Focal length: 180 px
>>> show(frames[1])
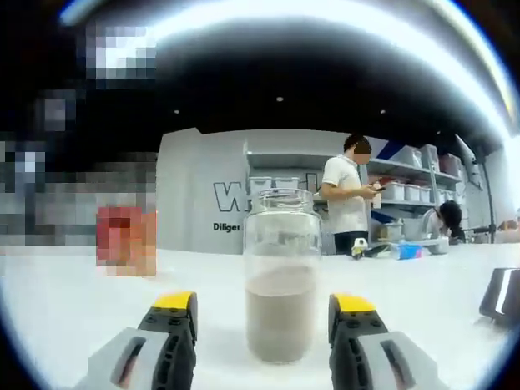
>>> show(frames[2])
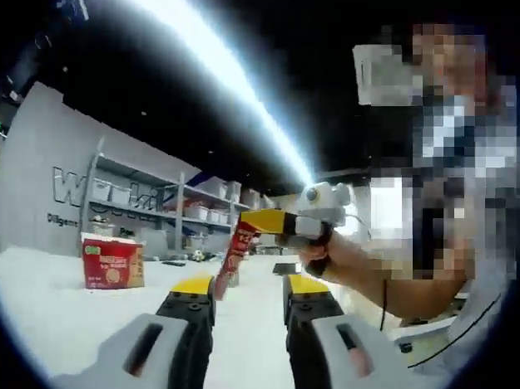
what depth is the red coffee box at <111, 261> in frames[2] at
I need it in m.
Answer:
The red coffee box at <111, 261> in frames[2] sits about 0.39 m away.
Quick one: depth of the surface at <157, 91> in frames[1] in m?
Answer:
It's 1.86 m away.
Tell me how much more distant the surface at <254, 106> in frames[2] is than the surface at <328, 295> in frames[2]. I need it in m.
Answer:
The gap is 1.93 m.
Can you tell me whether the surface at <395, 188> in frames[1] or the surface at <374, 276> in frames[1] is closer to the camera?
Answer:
Looks like the surface at <374, 276> in frames[1].
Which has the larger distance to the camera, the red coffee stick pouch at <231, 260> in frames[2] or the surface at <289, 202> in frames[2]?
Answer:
Probably the surface at <289, 202> in frames[2].
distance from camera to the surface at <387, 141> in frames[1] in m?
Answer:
It's about 2.71 m away.
